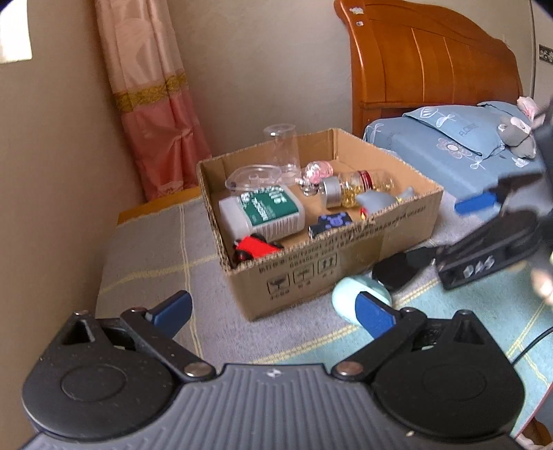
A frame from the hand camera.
How far does the open brown cardboard box seen at column 321, row 242 lie from the point of view of this shot? In cm, please.
=> about 20.9 cm
How far from the camera would you say the grey checked cloth seen at column 151, row 262 is? In cm, please.
=> about 32.0 cm
Give me the range from the camera to the orange wooden headboard seen at column 431, row 58. In cm, please.
=> about 86.6 cm
Is the pink curtain seen at column 151, row 103 more in the foreground than the green label seen at column 262, row 215? True or false?
=> false
What's the distance to the red toy car seen at column 255, row 248 from the camera position? In cm, please.
=> about 23.2 cm
What is the depth value of the point at column 201, row 348? In cm, please.
=> about 22.4 cm
does the camera sit more than 30 cm from the blue floral bedding seen at column 449, row 148
True or false?
=> true
What's the camera's distance to the silver cap seen at column 331, row 192? In cm, please.
=> about 30.3 cm
